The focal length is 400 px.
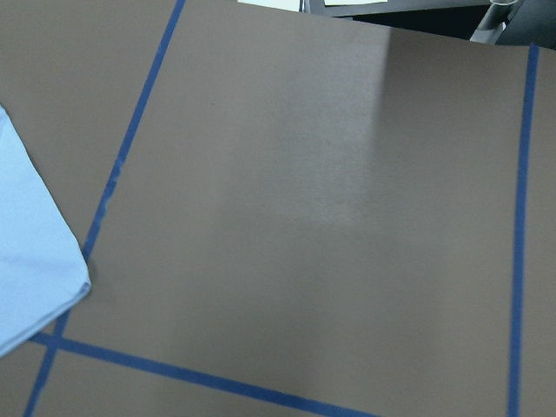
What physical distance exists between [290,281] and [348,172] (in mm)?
124

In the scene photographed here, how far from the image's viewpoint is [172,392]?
346 mm

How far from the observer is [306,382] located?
34.6cm

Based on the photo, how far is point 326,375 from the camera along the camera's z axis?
0.348 meters

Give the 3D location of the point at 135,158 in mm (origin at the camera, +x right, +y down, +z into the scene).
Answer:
(-148, -50, 414)

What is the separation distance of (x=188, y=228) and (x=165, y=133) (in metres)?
0.108

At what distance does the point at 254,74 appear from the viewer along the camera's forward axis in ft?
1.447

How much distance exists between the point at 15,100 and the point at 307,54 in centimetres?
32.5

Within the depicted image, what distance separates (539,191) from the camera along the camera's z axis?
0.393 m

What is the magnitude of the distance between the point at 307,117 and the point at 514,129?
213 mm

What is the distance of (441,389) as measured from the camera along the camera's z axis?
0.342m

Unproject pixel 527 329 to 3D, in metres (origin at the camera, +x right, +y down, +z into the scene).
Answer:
(0.220, 0.109, 0.355)

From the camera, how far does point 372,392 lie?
343 millimetres

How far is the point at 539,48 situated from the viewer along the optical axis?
0.443 metres

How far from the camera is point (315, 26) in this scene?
45.8 cm

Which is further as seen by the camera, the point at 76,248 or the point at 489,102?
the point at 489,102

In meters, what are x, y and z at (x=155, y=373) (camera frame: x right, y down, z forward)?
(-0.108, 0.145, 0.351)

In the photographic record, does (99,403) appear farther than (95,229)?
No

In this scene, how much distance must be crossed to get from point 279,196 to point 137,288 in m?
0.159

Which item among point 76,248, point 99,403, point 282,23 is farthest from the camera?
point 282,23

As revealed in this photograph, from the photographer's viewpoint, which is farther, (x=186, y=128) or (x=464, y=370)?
(x=186, y=128)

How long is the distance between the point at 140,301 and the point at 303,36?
0.330m

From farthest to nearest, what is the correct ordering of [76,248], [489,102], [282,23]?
[282,23] → [489,102] → [76,248]
